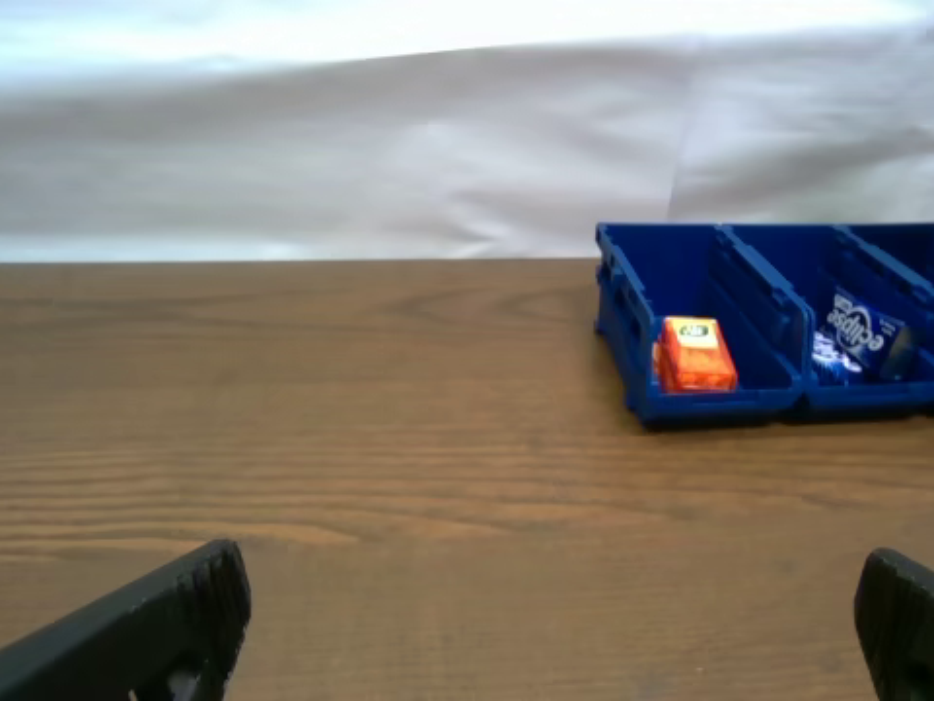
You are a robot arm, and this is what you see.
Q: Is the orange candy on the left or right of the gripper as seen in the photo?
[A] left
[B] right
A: [B] right
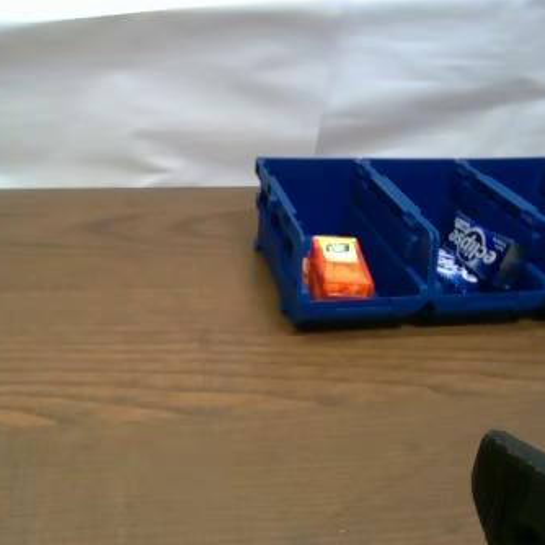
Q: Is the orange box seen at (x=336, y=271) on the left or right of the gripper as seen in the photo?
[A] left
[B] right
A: [B] right
